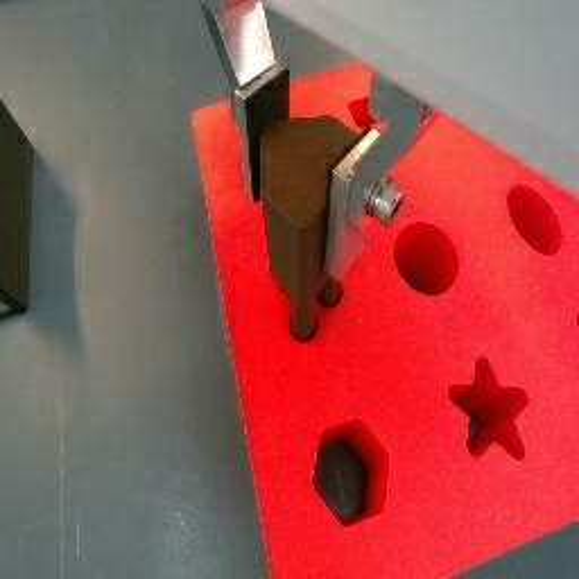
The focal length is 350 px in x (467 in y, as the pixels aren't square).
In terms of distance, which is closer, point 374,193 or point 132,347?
point 374,193

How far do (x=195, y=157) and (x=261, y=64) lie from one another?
0.551 ft

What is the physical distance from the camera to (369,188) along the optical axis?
0.109 m

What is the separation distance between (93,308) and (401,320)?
7.89 inches

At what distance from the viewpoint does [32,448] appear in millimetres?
211

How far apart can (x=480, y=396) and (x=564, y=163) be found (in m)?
0.147

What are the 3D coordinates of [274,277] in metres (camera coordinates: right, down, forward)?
(-0.004, -0.004, 0.155)

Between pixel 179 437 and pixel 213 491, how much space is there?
0.032 metres

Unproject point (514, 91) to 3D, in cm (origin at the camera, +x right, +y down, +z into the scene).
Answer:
(4.0, -2.6, 6.1)

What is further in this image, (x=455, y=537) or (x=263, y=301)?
(x=263, y=301)

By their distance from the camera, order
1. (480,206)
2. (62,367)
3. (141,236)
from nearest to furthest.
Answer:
(480,206) → (62,367) → (141,236)

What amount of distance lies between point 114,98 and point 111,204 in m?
0.088

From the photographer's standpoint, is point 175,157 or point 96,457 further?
point 175,157

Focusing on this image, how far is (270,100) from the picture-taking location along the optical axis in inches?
5.29

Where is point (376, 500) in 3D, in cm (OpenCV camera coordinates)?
(4.4, 7.5, 16.6)

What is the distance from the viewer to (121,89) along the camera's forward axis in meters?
0.313

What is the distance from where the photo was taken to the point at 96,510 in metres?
0.199

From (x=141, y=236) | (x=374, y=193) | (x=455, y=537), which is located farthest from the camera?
(x=141, y=236)

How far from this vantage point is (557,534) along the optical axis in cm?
19.2

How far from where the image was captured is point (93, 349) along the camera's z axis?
23.2 centimetres

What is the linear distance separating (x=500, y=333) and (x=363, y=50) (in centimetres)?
14.9

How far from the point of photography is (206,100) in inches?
12.05

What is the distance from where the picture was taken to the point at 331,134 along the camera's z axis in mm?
134
